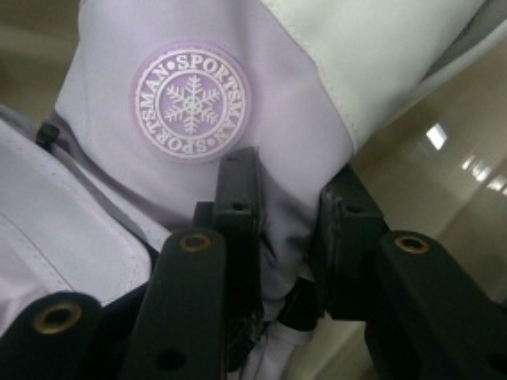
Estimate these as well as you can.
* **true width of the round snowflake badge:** 2.4 cm
